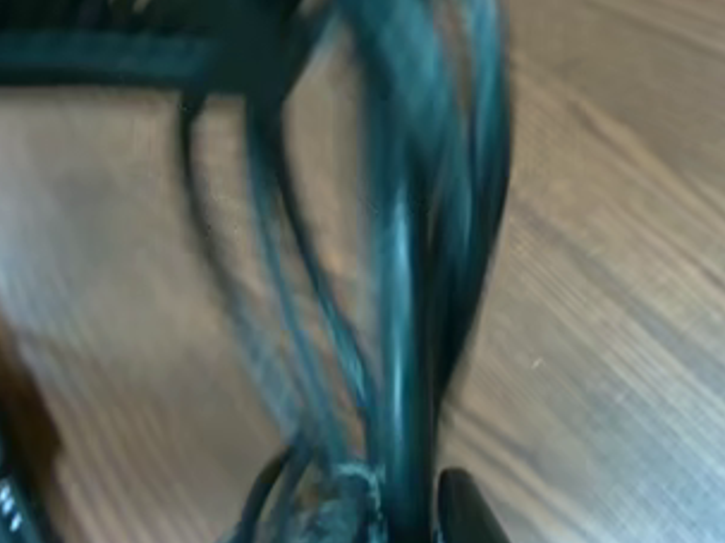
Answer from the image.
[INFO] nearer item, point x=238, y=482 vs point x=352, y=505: Point x=352, y=505
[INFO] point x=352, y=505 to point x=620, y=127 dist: 391mm
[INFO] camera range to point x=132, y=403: 438mm
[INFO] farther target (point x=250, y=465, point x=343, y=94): Point x=343, y=94
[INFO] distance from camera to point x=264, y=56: 124mm
